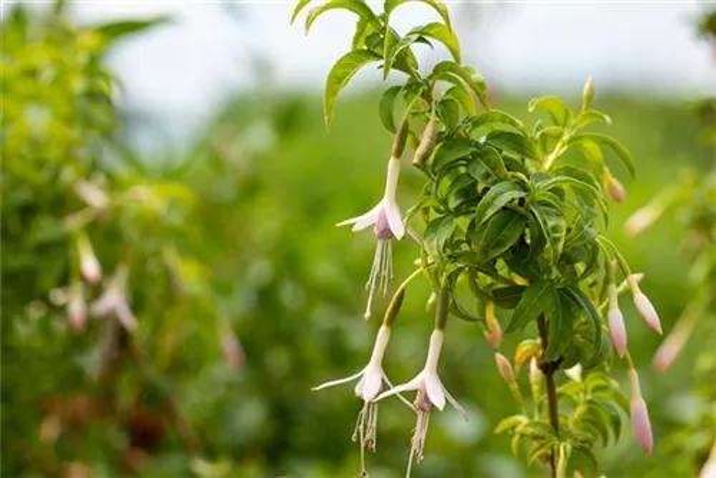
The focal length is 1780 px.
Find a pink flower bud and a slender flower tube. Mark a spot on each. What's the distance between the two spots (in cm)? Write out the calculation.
Pink flower bud: pixel (642, 425), depth: about 59.6 cm
Slender flower tube: pixel (383, 233), depth: about 56.6 cm
Offset across the image: about 10.8 cm
Depth offset = 59.6 - 56.6 = 3.0 cm
Distance = sqrt(offset across the image^2 + depth offset^2) = sqrt(10.8^2 + 3.0^2) = 11.2 cm
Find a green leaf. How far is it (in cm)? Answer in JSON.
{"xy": [344, 77], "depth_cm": 56.7}
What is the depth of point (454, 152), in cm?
55.8
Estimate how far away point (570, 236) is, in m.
0.56
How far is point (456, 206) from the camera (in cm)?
56.6
